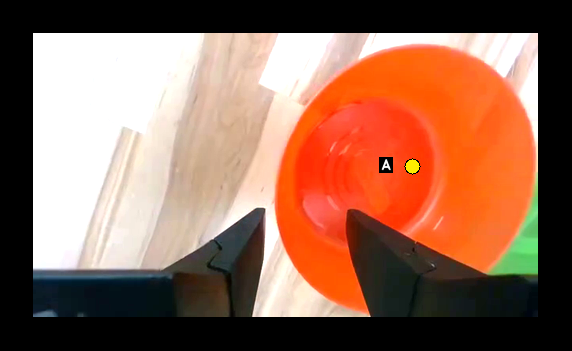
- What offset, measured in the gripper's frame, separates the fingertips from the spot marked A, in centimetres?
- 6.8 cm to the right, 0.7 cm up and 5.6 cm forward to reach the spot marked A.
